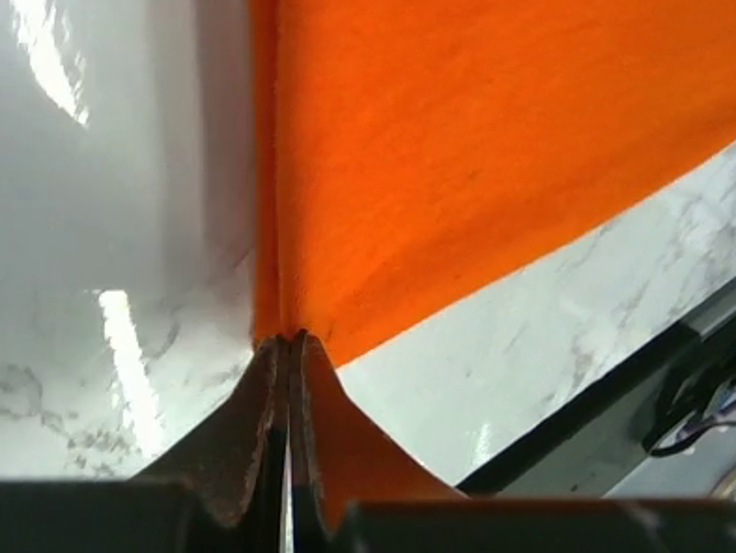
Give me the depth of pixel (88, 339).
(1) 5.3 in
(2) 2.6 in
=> (1)
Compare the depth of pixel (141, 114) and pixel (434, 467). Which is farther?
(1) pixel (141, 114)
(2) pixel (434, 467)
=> (2)
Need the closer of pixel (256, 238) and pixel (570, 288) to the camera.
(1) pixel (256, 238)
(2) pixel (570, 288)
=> (1)
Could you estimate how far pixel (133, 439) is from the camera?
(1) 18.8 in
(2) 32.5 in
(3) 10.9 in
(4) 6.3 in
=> (4)
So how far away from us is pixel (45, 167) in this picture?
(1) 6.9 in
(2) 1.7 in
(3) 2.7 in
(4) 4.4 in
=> (4)
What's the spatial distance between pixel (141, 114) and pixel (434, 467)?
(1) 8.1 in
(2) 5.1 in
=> (1)
